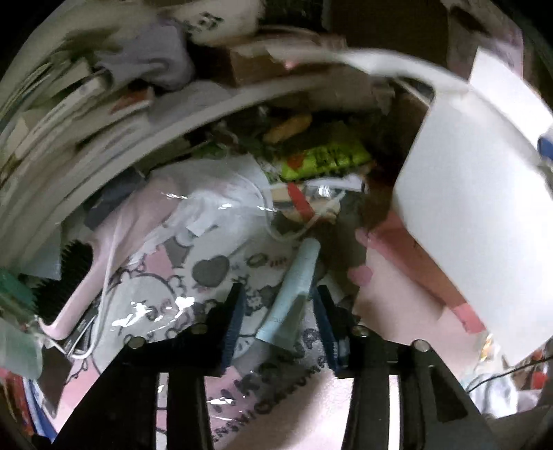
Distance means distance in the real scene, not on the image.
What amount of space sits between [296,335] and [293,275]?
0.044m

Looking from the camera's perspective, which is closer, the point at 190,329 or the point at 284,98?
the point at 190,329

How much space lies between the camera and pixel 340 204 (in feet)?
0.665

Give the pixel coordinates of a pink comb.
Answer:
(76, 277)

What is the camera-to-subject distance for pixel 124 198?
15.4 cm

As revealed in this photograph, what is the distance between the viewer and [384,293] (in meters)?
0.147

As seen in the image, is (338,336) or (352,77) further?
(352,77)

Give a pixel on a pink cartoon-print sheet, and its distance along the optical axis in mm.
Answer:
[207, 277], 153 mm

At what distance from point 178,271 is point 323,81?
25.5 centimetres

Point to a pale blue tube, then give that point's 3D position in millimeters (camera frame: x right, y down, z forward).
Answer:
(300,268), at (18, 24, 155)

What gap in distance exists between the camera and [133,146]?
5.09 inches

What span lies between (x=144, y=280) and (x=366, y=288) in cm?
17.7

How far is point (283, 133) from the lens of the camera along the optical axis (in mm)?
255

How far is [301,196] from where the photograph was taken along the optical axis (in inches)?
8.04

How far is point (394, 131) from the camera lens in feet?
0.780

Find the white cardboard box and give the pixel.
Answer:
[467,214]

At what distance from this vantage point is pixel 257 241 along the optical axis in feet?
0.573

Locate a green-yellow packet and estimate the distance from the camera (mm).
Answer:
(325, 159), 217 mm

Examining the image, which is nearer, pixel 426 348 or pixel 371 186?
pixel 426 348

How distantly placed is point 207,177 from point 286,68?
0.486 feet

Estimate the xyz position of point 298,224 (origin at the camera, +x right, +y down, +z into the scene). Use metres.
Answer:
(0.020, -0.010, 0.186)

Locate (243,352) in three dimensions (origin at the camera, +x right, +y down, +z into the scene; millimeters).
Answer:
(-21, 75, 121)
